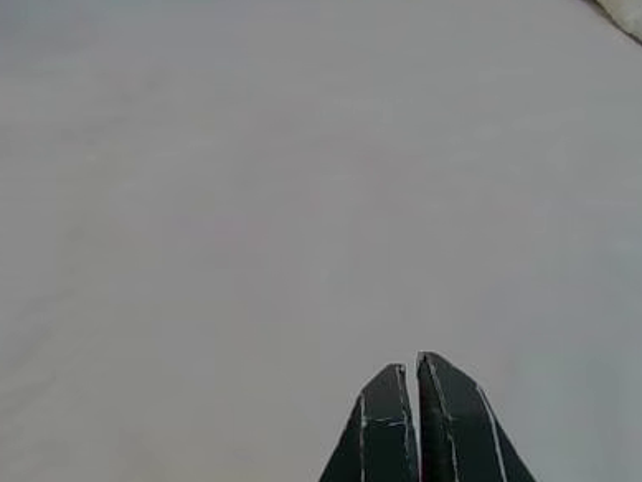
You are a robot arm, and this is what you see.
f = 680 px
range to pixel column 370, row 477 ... 7.6 cm.
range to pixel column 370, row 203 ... 34.9 cm.
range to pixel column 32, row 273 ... 25.8 cm.
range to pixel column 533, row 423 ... 22.7 cm.
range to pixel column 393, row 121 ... 45.4 cm.
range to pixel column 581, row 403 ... 23.8 cm.
